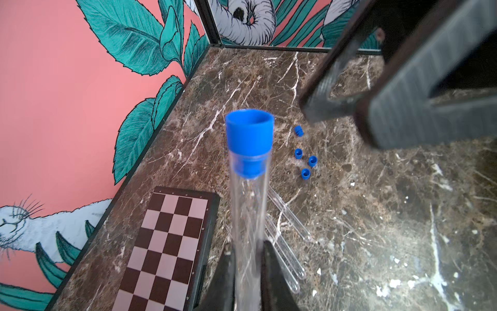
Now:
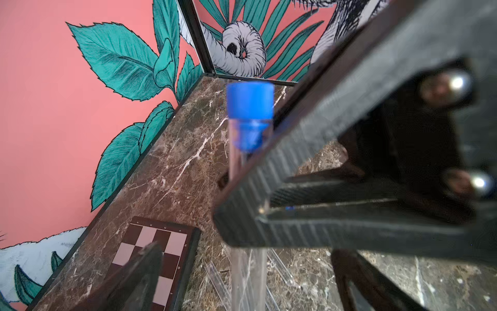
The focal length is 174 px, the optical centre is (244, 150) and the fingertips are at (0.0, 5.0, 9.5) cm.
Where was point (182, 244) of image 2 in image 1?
[204, 208]
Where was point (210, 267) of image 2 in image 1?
[231, 228]
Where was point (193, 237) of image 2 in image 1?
[214, 202]
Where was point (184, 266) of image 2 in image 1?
[207, 228]
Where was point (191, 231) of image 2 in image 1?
[212, 196]
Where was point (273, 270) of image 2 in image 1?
[291, 229]
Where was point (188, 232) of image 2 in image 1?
[209, 198]
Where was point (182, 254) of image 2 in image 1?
[205, 217]
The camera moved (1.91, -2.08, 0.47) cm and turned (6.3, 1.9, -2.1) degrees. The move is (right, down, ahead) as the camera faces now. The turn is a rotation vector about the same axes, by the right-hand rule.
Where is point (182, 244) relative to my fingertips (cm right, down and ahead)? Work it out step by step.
Same point in image 1: (204, 208)
Lens distortion: small, but non-square pixels can throw off triangulation
Depth by eye ≈ 30.9 cm
Right of the camera ≈ -10.9 cm
Down from the camera ≈ 15.6 cm
From the fingertips = (right, down, depth) − fingertips = (-10.9, 15.6, 30.9) − (0.0, 5.0, 9.5) = (-10.9, 10.6, 21.4) cm
Between the fingers? no
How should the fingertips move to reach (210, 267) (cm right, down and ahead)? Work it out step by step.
Same point in image 1: (231, 228)
Lens distortion: small, but non-square pixels can throw off triangulation
Depth by eye ≈ 30.8 cm
Right of the camera ≈ -6.0 cm
Down from the camera ≈ 19.3 cm
From the fingertips = (right, down, depth) − fingertips = (-6.0, 19.3, 30.8) − (0.0, 5.0, 9.5) = (-6.0, 14.3, 21.3) cm
Between the fingers? no
